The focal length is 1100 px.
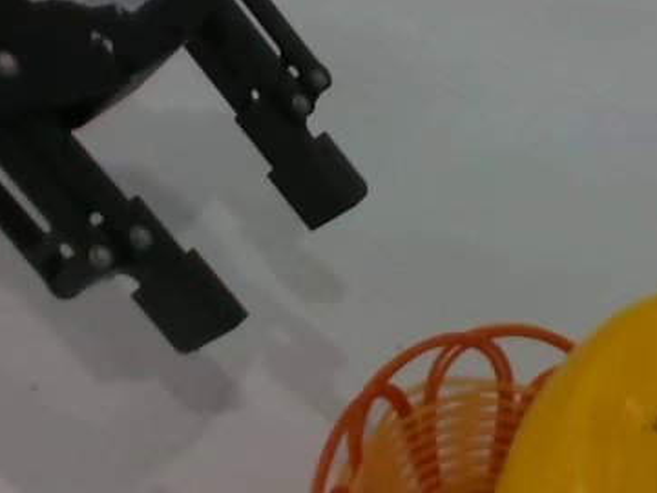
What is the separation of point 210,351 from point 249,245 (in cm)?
3.8

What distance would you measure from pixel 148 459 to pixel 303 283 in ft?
0.23

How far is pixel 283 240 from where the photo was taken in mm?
320

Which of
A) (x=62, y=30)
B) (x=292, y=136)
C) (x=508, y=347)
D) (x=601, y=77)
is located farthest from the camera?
(x=601, y=77)

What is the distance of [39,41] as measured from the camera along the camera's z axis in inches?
7.53

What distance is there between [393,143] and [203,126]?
0.205 feet

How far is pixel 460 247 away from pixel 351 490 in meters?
0.11

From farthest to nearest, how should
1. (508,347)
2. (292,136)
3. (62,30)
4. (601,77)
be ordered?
1. (601,77)
2. (508,347)
3. (292,136)
4. (62,30)

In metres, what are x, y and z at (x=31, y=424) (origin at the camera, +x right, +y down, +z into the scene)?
(-0.070, 0.042, 0.265)

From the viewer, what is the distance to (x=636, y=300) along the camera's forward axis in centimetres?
34.4

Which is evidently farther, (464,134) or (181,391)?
(464,134)

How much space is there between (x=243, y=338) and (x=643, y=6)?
24.8 centimetres

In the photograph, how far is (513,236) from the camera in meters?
0.35

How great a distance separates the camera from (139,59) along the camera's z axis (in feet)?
0.66

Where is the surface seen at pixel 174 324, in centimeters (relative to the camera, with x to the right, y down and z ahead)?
(-3.0, 1.5, 21.3)

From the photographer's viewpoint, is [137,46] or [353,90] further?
[353,90]

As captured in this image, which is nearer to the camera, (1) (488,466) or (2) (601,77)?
(1) (488,466)

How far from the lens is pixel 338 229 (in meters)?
0.33

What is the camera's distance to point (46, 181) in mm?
196

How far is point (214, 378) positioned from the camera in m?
0.29

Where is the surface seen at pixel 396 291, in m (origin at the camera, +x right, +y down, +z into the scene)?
(0.020, 0.013, 0.320)

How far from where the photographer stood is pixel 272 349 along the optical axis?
296 mm

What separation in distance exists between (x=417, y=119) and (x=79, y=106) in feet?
0.61
